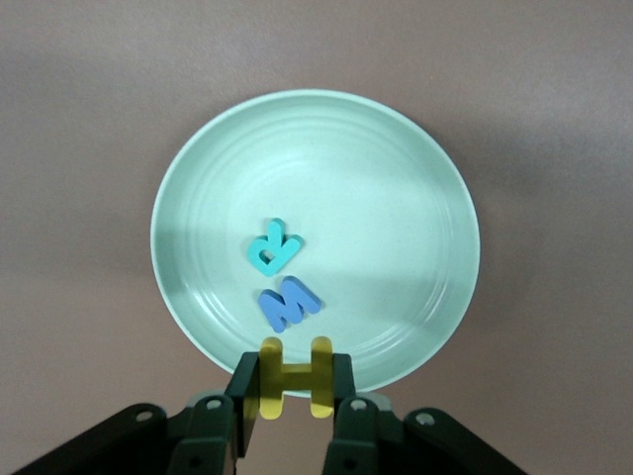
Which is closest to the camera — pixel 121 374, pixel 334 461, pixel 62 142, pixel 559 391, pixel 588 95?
pixel 334 461

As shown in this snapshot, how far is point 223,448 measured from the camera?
0.090 meters

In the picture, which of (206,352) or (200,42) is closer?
(200,42)

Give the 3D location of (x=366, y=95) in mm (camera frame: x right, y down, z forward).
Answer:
(27, -86, 224)

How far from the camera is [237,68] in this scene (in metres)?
0.224

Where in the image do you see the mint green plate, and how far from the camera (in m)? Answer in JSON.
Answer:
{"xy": [396, 197], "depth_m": 0.234}

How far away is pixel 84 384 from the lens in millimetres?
312

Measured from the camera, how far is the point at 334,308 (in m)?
0.265

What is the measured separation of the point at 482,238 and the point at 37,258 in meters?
0.312

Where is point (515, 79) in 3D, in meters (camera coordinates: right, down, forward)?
(0.111, -0.092, 0.216)

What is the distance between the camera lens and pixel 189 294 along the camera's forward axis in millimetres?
259

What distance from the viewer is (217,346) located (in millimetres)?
267

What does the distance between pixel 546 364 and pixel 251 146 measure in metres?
0.257

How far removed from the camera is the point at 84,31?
22.2cm

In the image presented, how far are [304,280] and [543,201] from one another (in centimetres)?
16.0

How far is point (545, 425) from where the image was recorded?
295 millimetres

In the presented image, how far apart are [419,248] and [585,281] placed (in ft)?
0.381

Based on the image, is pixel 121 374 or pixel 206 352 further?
pixel 121 374
